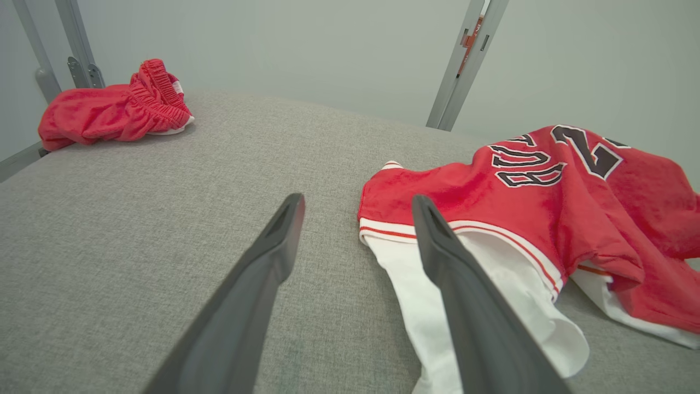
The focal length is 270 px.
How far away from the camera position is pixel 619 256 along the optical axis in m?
0.176

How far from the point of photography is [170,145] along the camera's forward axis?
0.922 feet

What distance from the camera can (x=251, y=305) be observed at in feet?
0.217

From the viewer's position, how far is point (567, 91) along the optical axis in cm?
66.1

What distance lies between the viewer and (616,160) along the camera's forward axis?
0.826 ft

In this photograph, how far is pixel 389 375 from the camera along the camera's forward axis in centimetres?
15.3

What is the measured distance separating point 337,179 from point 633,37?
0.815 metres

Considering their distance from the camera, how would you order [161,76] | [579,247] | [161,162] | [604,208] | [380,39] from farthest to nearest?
[380,39], [161,76], [161,162], [604,208], [579,247]

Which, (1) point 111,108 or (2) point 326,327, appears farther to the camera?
(1) point 111,108

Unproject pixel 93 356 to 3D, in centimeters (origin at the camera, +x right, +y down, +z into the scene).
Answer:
(-13.8, 9.2, 13.6)

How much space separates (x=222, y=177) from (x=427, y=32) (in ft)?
1.964

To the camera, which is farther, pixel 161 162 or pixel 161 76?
pixel 161 76

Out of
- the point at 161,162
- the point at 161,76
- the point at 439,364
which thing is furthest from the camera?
the point at 161,76

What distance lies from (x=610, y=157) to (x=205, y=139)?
42.3cm

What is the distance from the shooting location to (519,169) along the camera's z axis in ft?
0.861

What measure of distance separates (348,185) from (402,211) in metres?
0.066

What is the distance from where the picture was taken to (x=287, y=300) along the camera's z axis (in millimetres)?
174

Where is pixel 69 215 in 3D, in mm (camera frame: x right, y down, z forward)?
(-214, 21, 196)

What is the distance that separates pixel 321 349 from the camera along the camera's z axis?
157mm

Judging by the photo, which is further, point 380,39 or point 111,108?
point 380,39

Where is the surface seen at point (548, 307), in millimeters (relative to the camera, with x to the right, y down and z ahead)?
(122, 72, 157)

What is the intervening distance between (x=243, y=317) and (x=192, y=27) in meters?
0.831

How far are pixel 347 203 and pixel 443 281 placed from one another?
0.571 ft
